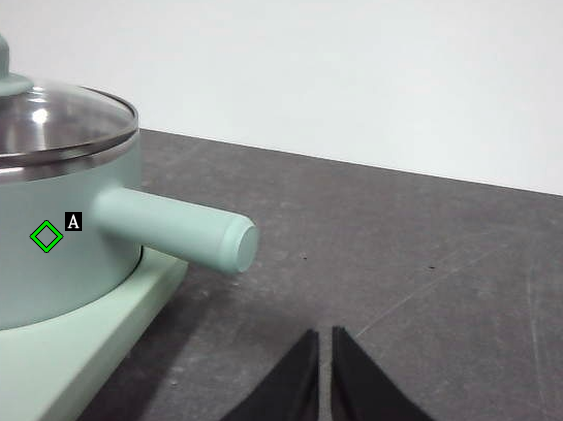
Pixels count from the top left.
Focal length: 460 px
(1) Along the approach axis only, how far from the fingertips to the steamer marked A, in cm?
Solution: Approx. 11.0 cm
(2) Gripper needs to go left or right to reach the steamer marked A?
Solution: Left
